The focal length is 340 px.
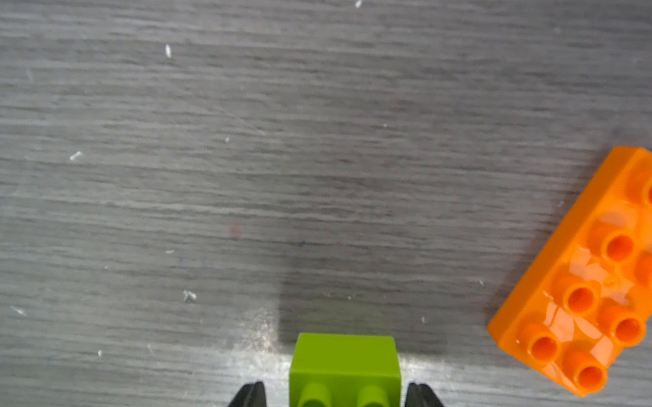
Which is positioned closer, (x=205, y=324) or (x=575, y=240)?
(x=575, y=240)

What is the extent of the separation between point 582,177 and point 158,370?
0.149 meters

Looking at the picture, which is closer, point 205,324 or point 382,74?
point 382,74

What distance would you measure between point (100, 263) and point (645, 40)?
17.3 cm

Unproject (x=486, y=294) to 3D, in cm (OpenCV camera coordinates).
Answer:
(5.1, 2.7, 10.3)

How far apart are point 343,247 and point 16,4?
11.6 centimetres

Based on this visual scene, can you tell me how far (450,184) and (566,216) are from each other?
1.39 inches

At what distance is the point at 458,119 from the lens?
9.5 cm

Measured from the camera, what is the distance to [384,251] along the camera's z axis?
0.104 metres

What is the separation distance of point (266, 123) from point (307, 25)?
28 mm

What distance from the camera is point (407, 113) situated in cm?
9.6

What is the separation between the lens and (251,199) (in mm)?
106

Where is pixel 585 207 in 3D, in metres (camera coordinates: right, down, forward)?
(0.073, 0.001, 0.090)

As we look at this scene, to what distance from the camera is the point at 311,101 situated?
99mm

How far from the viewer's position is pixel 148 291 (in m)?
0.116

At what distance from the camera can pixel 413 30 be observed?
0.302 feet

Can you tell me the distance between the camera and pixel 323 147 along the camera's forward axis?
10.1cm

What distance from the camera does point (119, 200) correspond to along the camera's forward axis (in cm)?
11.1

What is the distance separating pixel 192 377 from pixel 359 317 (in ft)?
0.204

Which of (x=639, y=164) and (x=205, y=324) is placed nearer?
(x=639, y=164)

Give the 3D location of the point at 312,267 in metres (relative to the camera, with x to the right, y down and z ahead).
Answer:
(-0.004, 0.019, 0.108)
